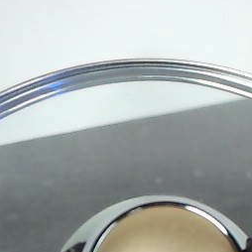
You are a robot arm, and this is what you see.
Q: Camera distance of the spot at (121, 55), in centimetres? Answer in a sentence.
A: In camera coordinates, the spot at (121, 55) has a depth of 82.1cm.
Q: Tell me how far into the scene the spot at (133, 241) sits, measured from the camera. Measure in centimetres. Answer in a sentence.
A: In camera coordinates, the spot at (133, 241) has a depth of 10.7cm.
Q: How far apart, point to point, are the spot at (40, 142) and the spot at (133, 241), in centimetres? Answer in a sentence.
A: The distance separating the spot at (40, 142) and the spot at (133, 241) is roughly 81.0cm.
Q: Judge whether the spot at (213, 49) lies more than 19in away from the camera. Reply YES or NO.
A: YES
